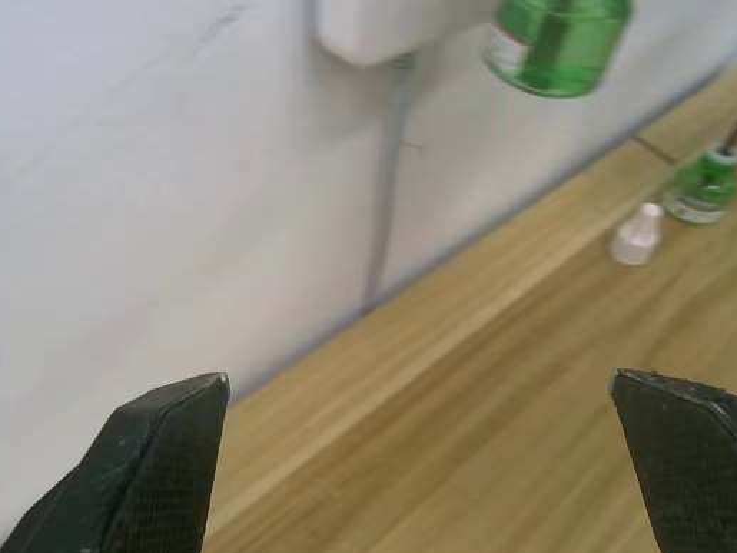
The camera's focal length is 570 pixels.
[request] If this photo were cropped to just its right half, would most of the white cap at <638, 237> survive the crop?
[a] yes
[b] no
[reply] [a] yes
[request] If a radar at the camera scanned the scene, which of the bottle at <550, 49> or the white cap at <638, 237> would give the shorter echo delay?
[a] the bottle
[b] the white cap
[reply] [a] the bottle
